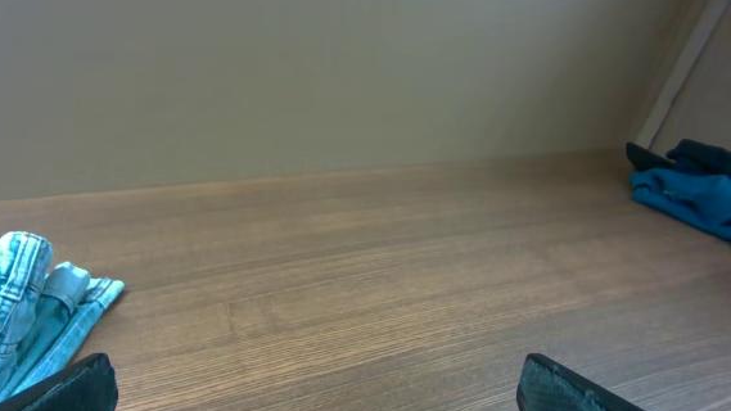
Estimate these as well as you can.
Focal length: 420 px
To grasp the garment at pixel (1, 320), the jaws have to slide left.
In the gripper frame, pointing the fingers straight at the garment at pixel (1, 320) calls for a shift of 208 millimeters to the left and 101 millimeters down.
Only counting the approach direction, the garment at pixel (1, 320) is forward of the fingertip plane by 144 millimeters.
